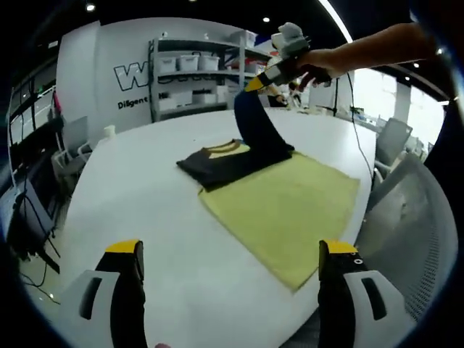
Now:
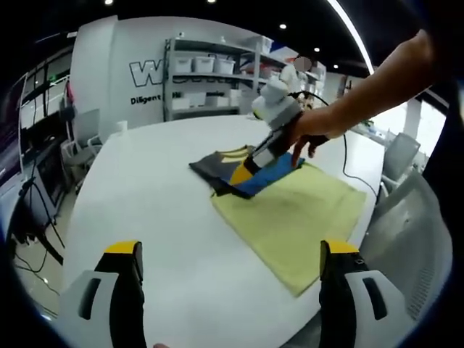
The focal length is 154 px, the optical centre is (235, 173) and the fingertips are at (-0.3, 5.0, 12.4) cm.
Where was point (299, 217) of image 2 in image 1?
[290, 208]
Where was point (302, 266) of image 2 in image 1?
[298, 261]
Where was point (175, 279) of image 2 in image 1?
[170, 280]
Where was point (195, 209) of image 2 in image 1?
[184, 208]
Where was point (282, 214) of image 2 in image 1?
[273, 207]
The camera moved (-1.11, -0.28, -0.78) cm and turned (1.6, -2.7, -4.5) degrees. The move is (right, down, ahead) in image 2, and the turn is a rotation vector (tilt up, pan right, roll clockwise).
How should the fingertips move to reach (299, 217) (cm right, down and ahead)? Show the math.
In image 1: (290, 208)
Lens distortion: small
Corrected for the turn = (290, 208) rotated by (-1.6, 2.7, 4.5) degrees = (296, 218)
Parallax in x = 296 - 299 = -3 px, too small to triangulate
Depth by eye ≈ 27.0 cm
Right of the camera ≈ 12.3 cm
Down from the camera ≈ 8.4 cm
From the fingertips = (right, down, depth) - fingertips = (12.3, 8.4, 27.0) - (-0.3, 5.0, 12.4) = (12.6, 3.4, 14.6) cm
Would the fingertips close on that exact spot? no
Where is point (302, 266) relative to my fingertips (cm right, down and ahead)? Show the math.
In image 1: (298, 261)
Lens distortion: too large to triangulate
Depth by eye ≈ 17.8 cm
Right of the camera ≈ 9.8 cm
Down from the camera ≈ 13.5 cm
From the fingertips = (right, down, depth) - fingertips = (9.8, 13.5, 17.8) - (-0.3, 5.0, 12.4) = (10.1, 8.5, 5.4) cm
Would the fingertips close on that exact spot? no
